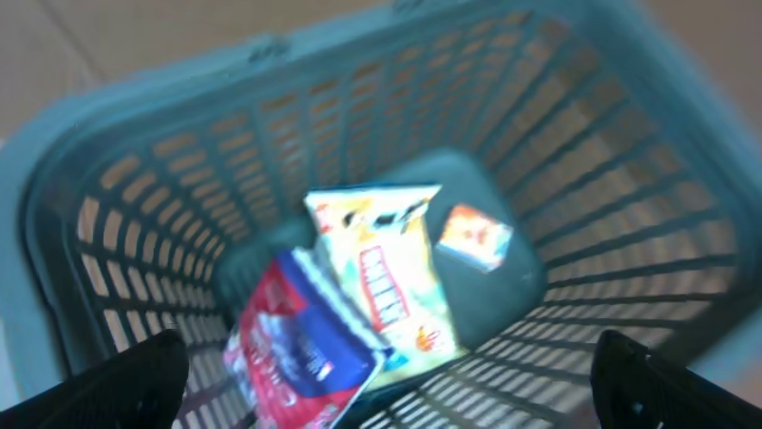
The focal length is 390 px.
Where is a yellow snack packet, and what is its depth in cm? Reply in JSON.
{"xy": [381, 269], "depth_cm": 40.6}
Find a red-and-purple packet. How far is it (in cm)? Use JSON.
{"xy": [292, 346], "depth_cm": 31.2}
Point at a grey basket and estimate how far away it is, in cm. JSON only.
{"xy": [108, 179], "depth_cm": 23.4}
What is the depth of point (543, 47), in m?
0.345
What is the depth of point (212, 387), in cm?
7.6
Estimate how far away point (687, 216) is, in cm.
29.5
